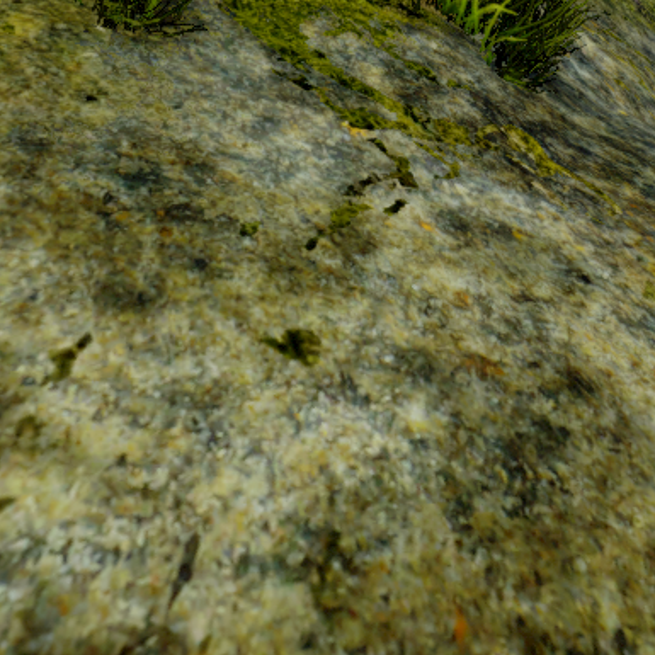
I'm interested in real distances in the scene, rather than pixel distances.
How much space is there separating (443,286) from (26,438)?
628mm

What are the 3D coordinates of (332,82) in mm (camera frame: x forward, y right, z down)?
(1254, 12, -581)

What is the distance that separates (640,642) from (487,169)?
933 millimetres

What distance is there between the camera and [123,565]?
19.8 inches

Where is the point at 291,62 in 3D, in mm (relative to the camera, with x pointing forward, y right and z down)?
(1257, -84, -632)

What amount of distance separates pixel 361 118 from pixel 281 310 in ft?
2.08

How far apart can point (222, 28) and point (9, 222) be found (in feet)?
2.60

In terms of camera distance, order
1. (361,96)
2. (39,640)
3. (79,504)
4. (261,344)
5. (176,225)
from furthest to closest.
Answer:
(361,96)
(176,225)
(261,344)
(79,504)
(39,640)

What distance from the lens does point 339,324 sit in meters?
0.77

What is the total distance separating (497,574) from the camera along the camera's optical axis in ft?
1.93

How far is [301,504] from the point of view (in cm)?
59

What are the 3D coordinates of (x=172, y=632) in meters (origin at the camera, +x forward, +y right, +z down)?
(0.48, -0.13, 0.26)

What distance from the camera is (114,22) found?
1.08m

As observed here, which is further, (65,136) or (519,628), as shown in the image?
(65,136)

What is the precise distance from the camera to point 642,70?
284 centimetres

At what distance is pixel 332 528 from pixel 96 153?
68 cm

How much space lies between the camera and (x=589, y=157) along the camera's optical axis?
155 centimetres

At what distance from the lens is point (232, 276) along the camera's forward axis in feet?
2.54

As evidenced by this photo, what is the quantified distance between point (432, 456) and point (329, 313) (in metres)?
0.24

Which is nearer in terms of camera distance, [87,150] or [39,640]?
[39,640]

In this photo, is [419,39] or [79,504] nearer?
[79,504]

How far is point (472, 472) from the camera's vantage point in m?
0.67

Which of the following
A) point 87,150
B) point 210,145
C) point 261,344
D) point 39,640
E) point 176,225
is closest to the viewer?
point 39,640
